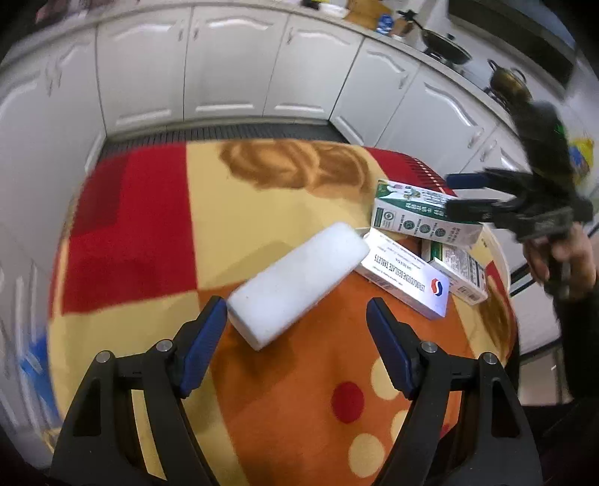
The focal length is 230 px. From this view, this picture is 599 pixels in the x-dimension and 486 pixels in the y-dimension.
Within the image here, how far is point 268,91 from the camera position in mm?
1075

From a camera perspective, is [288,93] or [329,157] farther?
[288,93]

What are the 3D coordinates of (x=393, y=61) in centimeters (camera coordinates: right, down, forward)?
(48.4, -91.7, 80.4)

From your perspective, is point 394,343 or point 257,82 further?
point 257,82

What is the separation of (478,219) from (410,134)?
978 mm

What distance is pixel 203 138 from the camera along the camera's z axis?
1.049 m

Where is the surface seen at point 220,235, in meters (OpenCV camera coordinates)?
(-0.063, -0.008, 0.184)

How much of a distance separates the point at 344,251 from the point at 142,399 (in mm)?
168

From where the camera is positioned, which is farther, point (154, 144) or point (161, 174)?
point (154, 144)

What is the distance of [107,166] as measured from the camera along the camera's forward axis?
188mm

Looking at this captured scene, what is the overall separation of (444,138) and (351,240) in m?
0.942

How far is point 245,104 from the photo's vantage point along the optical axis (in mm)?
1100

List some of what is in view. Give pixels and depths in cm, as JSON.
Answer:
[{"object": "green milk carton", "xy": [419, 221], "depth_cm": 20.2}, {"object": "frost box", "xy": [460, 276], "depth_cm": 20.2}, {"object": "white foam block", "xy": [299, 283], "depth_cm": 12.4}, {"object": "patterned blanket", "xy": [261, 194], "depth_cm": 22.0}, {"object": "tablet box", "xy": [407, 279], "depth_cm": 18.6}]

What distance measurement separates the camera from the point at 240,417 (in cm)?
11.5

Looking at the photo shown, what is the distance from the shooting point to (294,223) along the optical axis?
0.694 ft

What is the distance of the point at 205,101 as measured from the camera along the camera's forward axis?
0.982 meters

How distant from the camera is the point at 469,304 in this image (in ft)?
0.732

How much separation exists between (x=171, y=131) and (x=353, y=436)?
1383mm
